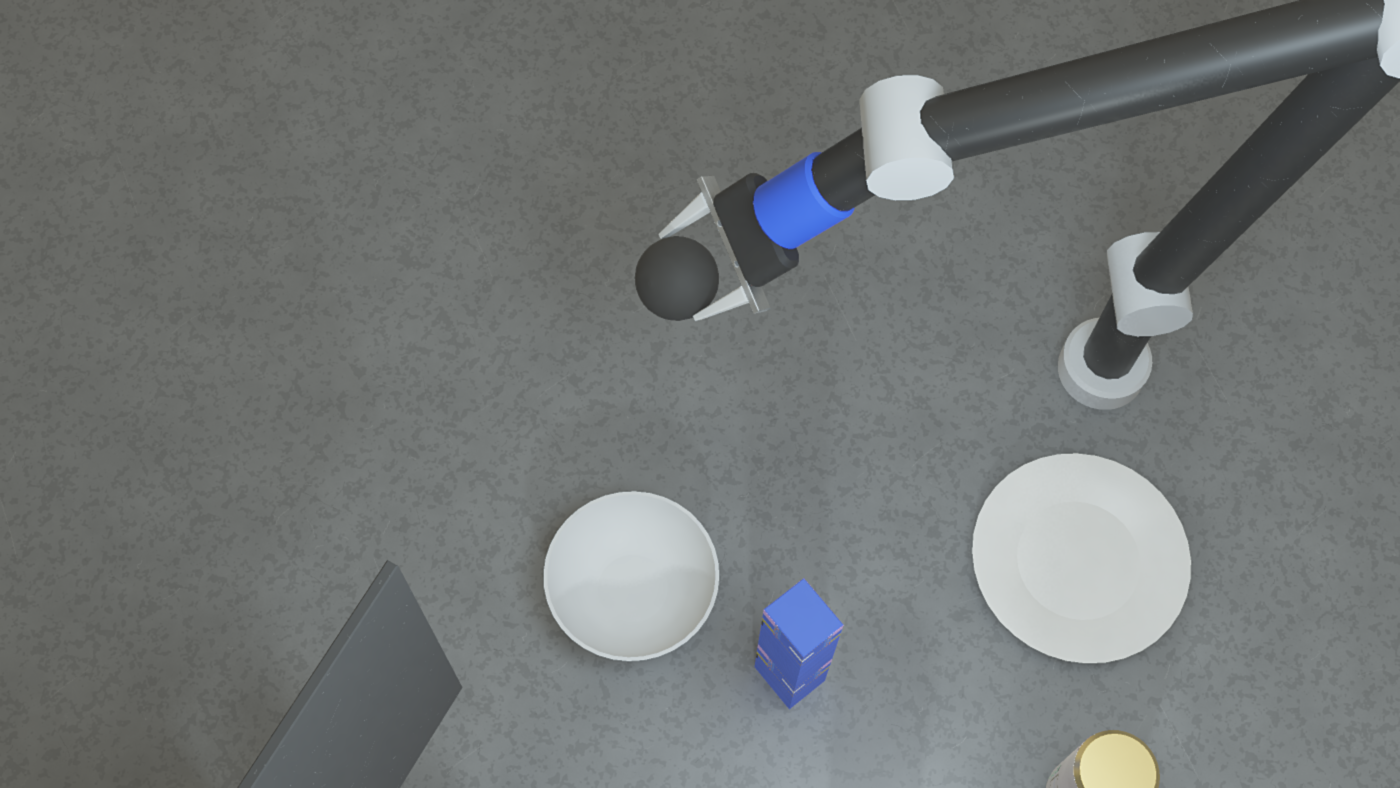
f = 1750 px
Input: Please report the distance between the lens and the bowl at [631, 576].
Output: 151 cm, roughly.
Input: Please report the distance between the lens and the ball at [676, 278].
Output: 134 cm, roughly.
Input: Please report the distance between the lens and the spot at pixel [115, 701].
Output: 147 cm, roughly.
Input: Please report the distance between the lens and the box at [797, 643].
Output: 130 cm, roughly.
Input: Please report the distance between the lens and the plate at [1081, 558].
Output: 152 cm, roughly.
Input: Please report the distance between the lens and the spot at pixel [626, 765].
Output: 145 cm, roughly.
Input: Measure how far the ball at [676, 278] and the plate at [1081, 558] are from each other.
Output: Best guess: 46 cm.
Input: From where the camera is, is the spot at pixel [575, 536] the more distant one compared to the spot at pixel [396, 727]?
Output: Yes
